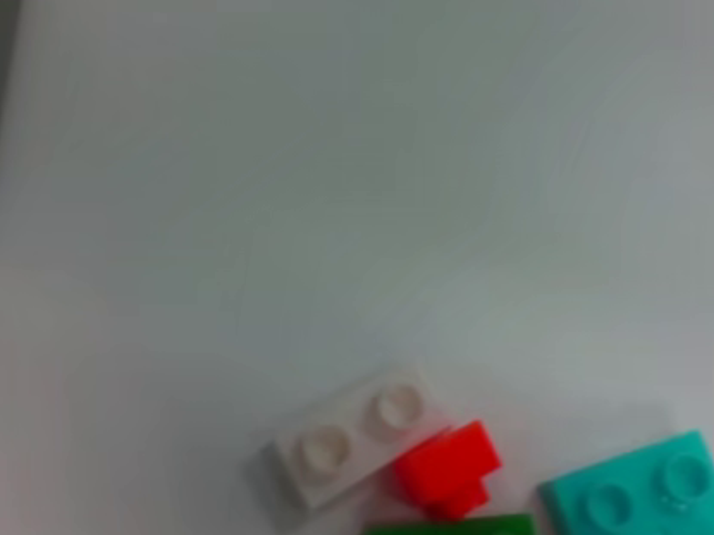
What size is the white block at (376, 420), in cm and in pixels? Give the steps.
Actual size ≈ 3.0 cm
Opposite edges: (290, 474), (429, 388)
Size in pixels = √((429 − 290)² + (474 − 388)²) = 163 px
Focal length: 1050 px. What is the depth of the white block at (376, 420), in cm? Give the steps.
Distance from the camera = focal length × actual size ÷ size in pixels = 1050 × 3.0 ÷ 163 = 19.3 cm
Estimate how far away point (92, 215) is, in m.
0.212
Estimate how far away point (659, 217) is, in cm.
22.0
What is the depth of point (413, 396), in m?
0.193
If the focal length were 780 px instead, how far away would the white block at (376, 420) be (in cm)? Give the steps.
Distance from the camera = focal length × actual size ÷ size in pixels = 780 × 3.0 ÷ 163 = 14.4 cm
